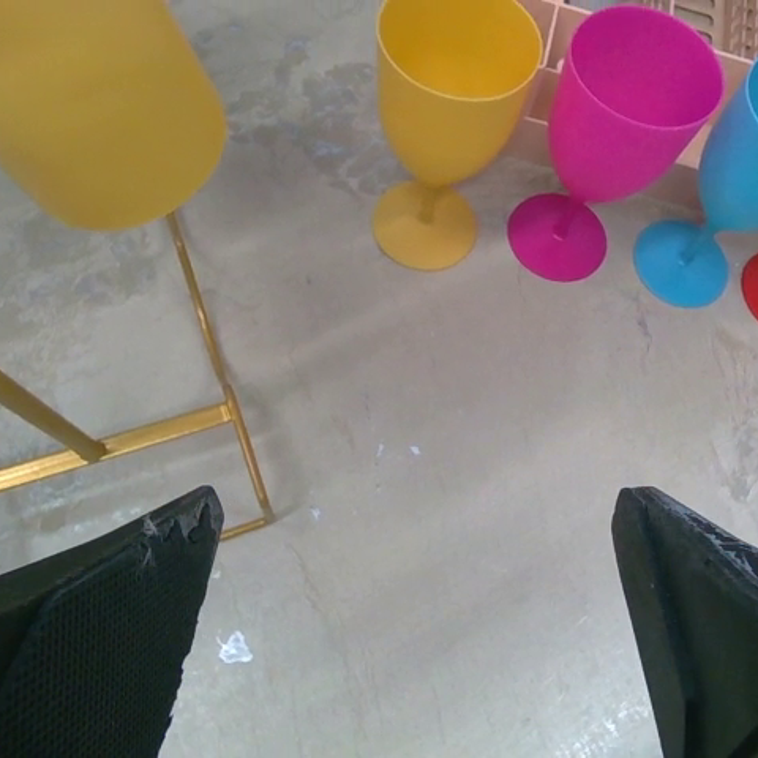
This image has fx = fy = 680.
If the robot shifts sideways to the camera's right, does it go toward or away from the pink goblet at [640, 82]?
Toward
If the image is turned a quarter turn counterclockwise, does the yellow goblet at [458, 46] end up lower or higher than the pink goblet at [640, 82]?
Lower
